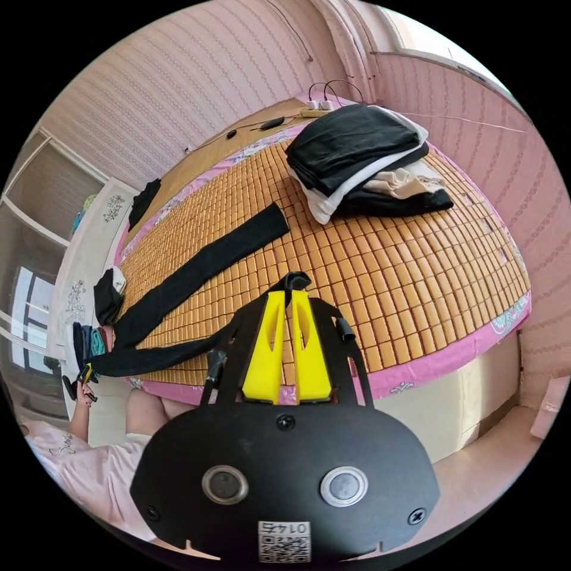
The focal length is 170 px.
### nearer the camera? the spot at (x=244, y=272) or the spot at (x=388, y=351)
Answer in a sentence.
Of the spot at (x=244, y=272) and the spot at (x=388, y=351), the shallower in depth is the spot at (x=388, y=351).

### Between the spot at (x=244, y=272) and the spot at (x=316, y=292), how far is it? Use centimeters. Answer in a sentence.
distance from the spot at (x=316, y=292) to the spot at (x=244, y=272) is roughly 19 centimeters

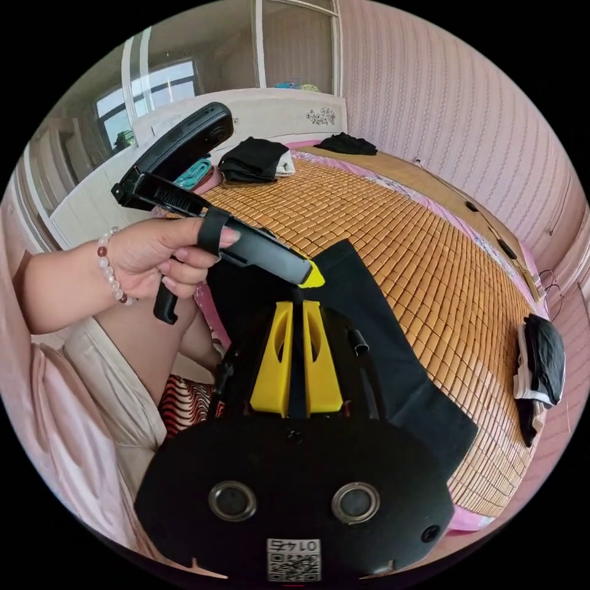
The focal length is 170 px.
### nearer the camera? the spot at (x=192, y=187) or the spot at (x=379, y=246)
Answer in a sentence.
Of the spot at (x=192, y=187) and the spot at (x=379, y=246), the shallower in depth is the spot at (x=379, y=246).

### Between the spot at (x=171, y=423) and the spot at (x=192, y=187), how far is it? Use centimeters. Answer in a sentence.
distance from the spot at (x=192, y=187) to the spot at (x=171, y=423) is roughly 82 centimeters

